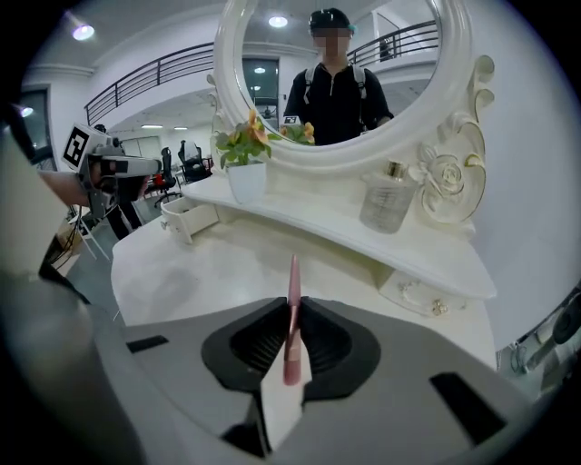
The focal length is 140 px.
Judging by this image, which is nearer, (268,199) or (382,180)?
(382,180)

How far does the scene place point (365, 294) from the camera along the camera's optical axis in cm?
19.5

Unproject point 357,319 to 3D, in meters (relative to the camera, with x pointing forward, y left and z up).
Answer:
(0.061, -0.033, -0.046)

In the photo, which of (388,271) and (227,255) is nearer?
(388,271)

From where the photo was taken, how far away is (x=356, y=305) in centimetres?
18.1

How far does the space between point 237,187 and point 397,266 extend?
260 millimetres

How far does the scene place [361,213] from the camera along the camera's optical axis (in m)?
0.203

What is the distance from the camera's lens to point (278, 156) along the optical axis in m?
0.267

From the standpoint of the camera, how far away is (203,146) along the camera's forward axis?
333.1 cm

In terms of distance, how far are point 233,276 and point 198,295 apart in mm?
68

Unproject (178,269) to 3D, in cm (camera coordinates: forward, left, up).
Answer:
(22.2, 23.2, -7.7)

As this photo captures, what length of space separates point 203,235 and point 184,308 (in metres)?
0.191

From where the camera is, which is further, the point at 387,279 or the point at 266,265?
the point at 266,265

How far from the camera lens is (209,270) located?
0.229 m

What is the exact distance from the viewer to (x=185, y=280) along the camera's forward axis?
205 mm

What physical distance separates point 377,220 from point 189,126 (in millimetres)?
5376

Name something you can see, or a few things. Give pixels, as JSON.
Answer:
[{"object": "slim pink makeup stick", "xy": [293, 272]}]

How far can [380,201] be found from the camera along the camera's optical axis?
16.5 centimetres
